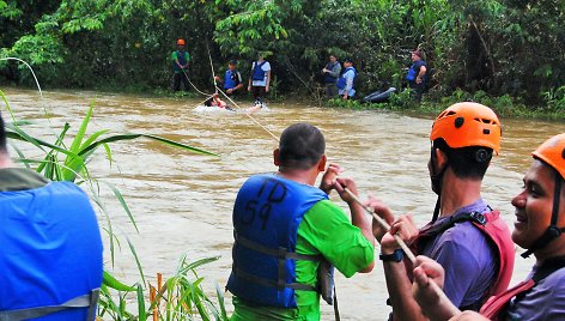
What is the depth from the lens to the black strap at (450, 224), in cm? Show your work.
Opposite edges: (419, 231), (485, 216)
Physical size across the view: about 22.0 cm
Apparent size = sqrt((485 - 419)^2 + (231 - 216)^2) = 68 px
Focal length: about 920 px
Distance from the camera = focal length * physical size / apparent size = 920 * 22.0 / 68 = 297.6 cm
